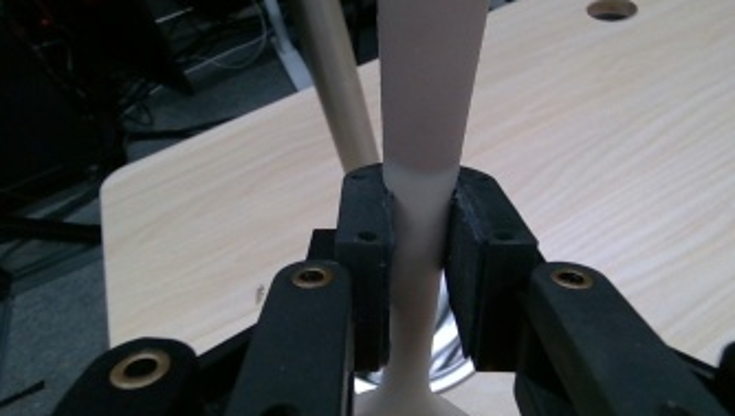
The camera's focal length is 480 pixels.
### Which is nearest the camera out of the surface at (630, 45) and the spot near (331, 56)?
The spot near (331, 56)

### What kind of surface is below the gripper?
A light wood-grain tabletop

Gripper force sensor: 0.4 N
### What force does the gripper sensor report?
The gripper sensor reports a force of 0.4 N.

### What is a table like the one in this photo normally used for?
It is normally used to hold things or to work on.

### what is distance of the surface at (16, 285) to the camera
About 1311 mm

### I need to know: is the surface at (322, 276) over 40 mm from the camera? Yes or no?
Yes

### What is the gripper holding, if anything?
A pale, flat-ended handle

